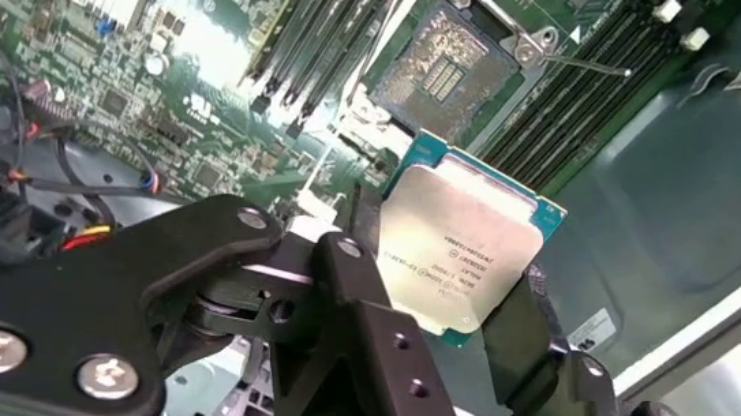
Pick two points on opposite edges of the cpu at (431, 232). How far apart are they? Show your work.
Real span ~ 4.3 cm
Opposite edges: (381, 203), (515, 281)
Span in the image = sqrt((515 - 381)**2 + (281 - 203)**2) = 155 px
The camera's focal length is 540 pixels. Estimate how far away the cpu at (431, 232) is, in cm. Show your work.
Distance from the camera = focal length * real span / span in the image = 540 * 4.3 / 155 = 15.0 cm
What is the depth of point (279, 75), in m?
0.270
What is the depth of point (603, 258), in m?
0.245
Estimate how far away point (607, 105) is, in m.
0.276
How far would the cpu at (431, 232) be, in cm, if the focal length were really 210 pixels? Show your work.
Distance from the camera = focal length * real span / span in the image = 210 * 4.3 / 155 = 5.8 cm
